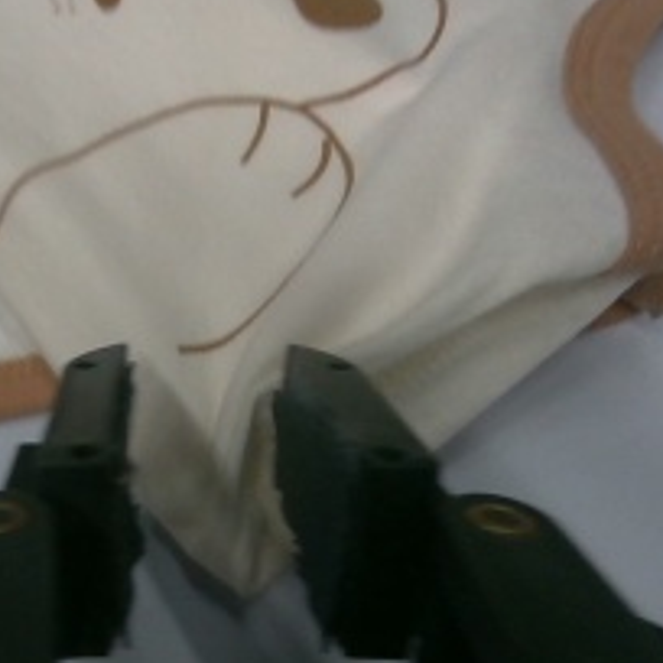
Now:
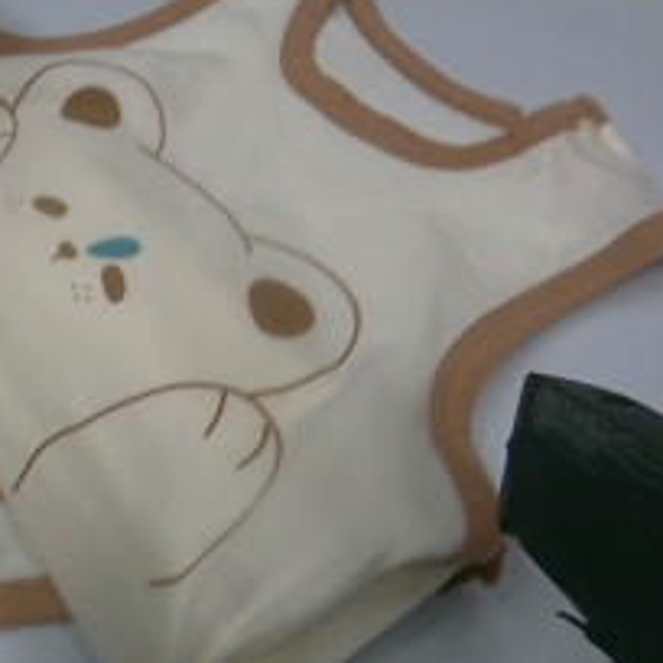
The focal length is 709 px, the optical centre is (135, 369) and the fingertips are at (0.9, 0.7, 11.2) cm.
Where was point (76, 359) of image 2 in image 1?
[60, 80]
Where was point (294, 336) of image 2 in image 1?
[357, 28]
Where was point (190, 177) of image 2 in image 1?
out of view
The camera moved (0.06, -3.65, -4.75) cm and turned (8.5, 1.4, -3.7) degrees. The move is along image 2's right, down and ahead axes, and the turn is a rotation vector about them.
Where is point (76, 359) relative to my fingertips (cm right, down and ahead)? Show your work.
In image 1: (60, 80)
Lens distortion: small
With the camera's turn undone = (60, 80) rotated by (-8.5, -1.4, 3.7) degrees = (61, 191)
Parallax in y = 191 - 359 = -168 px
Pixels from centre = 191 - 369 = -178 px
Depth = (focal length * move down - pixels from centre * move ahead) / parallax = (709 * (-3.65) - (-178) * (-4.75)) / (-168) = (-2587.85 - 845.5) / (-168) = -3433.35 / (-168) = 20.4 cm
Right of the camera = (x - centre x) * depth / focal length = (76 - 135) * 20.4 / 709 = -1.7 cm
Down from the camera = (y - centre y) * depth / focal length = (359 - 369) * 20.4 / 709 = -0.3 cm
Offset = (right, down, depth) - fingertips = (-1.7, -0.3, 20.4) - (0.9, 0.7, 11.2) = (-2.6, -1.0, 9.2) cm
Would closing now pinch that exact spot? no
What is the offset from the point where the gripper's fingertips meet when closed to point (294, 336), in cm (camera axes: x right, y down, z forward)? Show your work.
In image 1: (357, 28)
Lens distortion: small
With the camera's turn undone = (357, 28) rotated by (-8.5, -1.4, 3.7) degrees = (343, 165)
Parallax in y = 165 - 336 = -171 px
Pixels from centre = 165 - 369 = -204 px
Depth = (focal length * move down - pixels from centre * move ahead) / parallax = (709 * (-3.65) - (-204) * (-4.75)) / (-171) = (-2587.85 - 969) / (-171) = -3556.85 / (-171) = 20.8 cm
Right of the camera = (x - centre x) * depth / focal length = (294 - 135) * 20.8 / 709 = 4.7 cm
Down from the camera = (y - centre y) * depth / focal length = (336 - 369) * 20.8 / 709 = -1.0 cm
Offset = (right, down, depth) - fingertips = (4.7, -1.0, 20.8) - (0.9, 0.7, 11.2) = (3.8, -1.7, 9.6) cm
Would closing now pinch that exact spot? no
